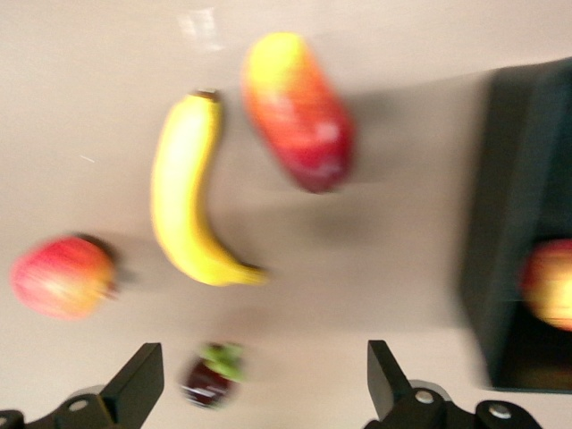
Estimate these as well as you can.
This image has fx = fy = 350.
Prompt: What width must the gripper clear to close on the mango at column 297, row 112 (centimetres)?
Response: About 6.2cm.

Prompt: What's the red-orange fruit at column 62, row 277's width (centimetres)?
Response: Around 8.0cm, I'd say.

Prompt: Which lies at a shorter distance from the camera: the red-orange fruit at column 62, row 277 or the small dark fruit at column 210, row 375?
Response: The red-orange fruit, by the look of it.

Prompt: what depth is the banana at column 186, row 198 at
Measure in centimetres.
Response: Looks like 29.7cm.

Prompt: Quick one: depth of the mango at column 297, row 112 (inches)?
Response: Close to 9.4in.

